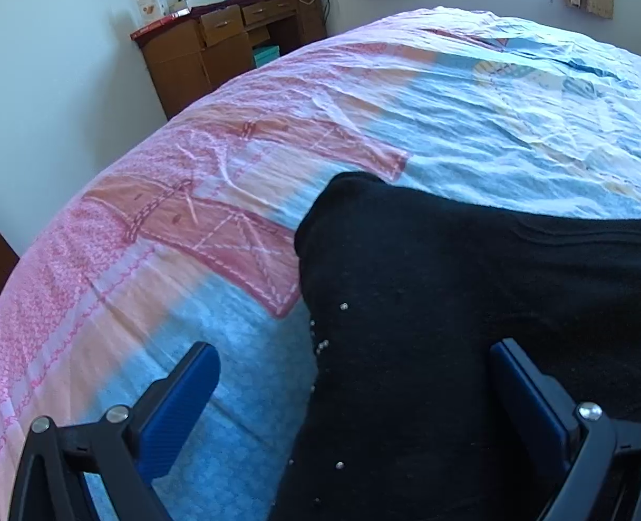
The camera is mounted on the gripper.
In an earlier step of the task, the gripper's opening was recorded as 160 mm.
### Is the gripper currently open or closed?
The gripper is open.

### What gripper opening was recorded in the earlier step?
The recorded gripper opening was 160 mm.

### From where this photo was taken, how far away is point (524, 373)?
7.4 centimetres

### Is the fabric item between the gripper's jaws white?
No, the fabric item is black.

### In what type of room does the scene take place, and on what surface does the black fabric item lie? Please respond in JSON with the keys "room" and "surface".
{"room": "bedroom", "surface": "bed with a multicoloured cover"}

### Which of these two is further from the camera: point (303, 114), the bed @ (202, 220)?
Point (303, 114)

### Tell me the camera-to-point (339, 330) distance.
8.9 centimetres

